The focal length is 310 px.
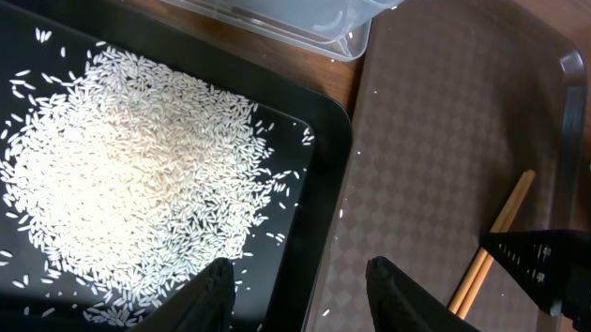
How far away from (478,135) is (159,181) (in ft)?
0.986

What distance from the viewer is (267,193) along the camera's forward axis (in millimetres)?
228

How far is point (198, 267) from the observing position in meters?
0.209

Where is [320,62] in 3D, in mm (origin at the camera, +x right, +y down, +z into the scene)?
(20, -84, 248)

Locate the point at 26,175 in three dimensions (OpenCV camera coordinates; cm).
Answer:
(-15.6, 0.6, 17.6)

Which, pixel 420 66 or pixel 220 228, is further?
pixel 420 66

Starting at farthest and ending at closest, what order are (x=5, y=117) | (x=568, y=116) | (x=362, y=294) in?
(x=568, y=116) → (x=362, y=294) → (x=5, y=117)

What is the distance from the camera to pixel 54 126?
0.594 feet

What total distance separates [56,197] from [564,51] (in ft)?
1.700

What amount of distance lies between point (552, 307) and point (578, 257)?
0.043m

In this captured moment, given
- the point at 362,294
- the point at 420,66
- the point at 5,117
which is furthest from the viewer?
the point at 420,66

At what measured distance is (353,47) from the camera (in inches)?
9.93

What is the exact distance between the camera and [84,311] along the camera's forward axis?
0.185 meters

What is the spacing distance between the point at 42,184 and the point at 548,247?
35.7 centimetres

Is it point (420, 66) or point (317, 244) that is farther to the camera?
point (420, 66)

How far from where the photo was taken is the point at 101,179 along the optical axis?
0.617ft

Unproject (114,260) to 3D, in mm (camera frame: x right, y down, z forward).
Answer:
(-113, 59, 191)

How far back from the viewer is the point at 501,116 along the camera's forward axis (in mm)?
322

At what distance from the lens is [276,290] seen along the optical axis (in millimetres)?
228

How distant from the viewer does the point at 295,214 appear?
0.236 metres

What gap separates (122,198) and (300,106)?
0.133m

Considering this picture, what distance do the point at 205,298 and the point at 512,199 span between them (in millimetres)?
357
